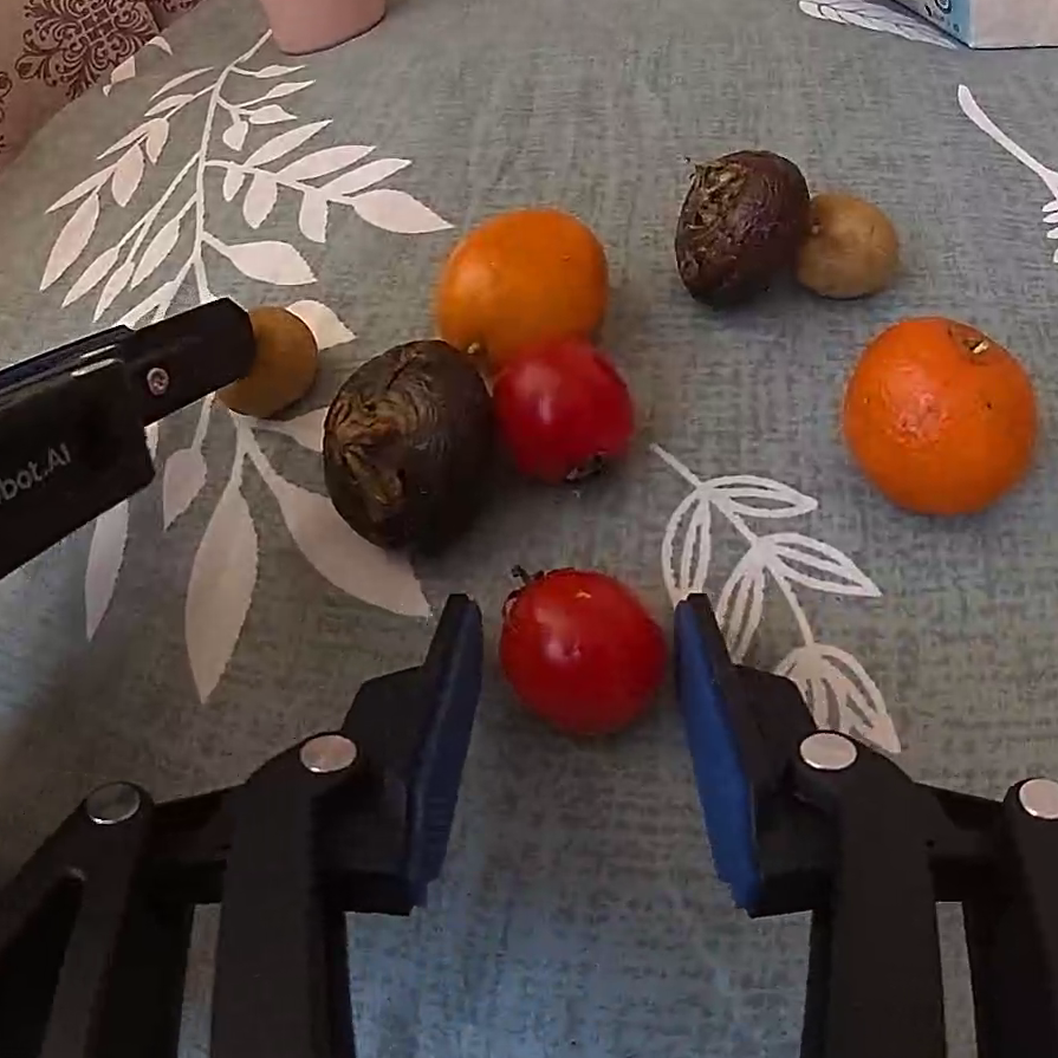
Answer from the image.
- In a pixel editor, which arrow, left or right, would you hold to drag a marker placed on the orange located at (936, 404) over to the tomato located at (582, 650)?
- Left
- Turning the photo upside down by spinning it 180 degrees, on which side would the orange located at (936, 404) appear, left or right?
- Left
